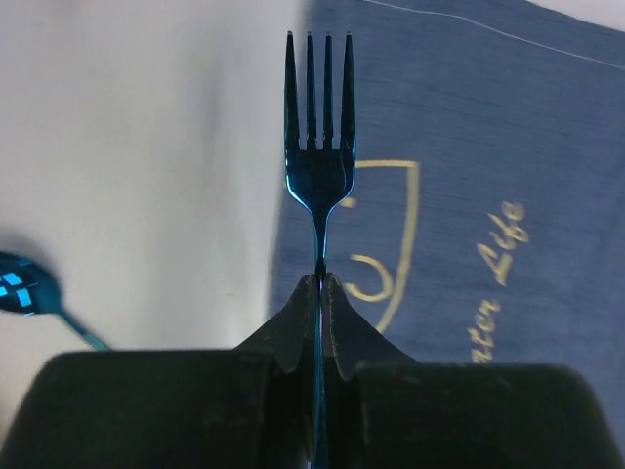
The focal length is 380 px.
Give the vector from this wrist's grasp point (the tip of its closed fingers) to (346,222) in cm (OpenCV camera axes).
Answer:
(1.8, -2.7, 9.8)

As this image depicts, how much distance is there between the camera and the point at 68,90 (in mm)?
210

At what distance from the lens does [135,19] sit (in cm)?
20.7

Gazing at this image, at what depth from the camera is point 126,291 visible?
24.0 cm

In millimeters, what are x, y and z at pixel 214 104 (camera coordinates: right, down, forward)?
(-61, -77, 223)

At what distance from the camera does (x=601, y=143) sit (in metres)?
0.262

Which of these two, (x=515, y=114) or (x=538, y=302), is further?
(x=538, y=302)

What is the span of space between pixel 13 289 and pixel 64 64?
0.135m

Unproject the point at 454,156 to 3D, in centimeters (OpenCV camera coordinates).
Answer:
(9.0, -5.1, 24.8)

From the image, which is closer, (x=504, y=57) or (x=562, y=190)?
(x=504, y=57)

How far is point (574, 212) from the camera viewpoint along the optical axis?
0.892 ft

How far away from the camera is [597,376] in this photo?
12.06 inches

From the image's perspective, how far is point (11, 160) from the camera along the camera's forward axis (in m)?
0.214

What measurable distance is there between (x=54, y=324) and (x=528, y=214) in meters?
0.324

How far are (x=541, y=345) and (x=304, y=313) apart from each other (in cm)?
26.6

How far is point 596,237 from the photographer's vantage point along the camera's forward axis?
27.9 cm

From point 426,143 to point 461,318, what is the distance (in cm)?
12.9

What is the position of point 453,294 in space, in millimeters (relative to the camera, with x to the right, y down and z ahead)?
(97, 42, 272)

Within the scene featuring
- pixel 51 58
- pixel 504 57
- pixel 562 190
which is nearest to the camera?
pixel 51 58

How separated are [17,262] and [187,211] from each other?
0.345ft

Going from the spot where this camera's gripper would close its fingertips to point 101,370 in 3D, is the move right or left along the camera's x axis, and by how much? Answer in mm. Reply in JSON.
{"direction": "left", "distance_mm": 20}

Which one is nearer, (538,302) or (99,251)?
(99,251)

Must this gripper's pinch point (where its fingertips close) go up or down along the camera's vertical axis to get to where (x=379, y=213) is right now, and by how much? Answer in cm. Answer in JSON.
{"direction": "up", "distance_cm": 3.3}

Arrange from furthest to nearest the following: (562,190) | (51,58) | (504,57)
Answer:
(562,190) → (504,57) → (51,58)

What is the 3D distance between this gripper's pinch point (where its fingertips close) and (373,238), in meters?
0.111

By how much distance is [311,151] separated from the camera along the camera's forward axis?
0.144 metres

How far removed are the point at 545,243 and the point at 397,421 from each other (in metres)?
0.291
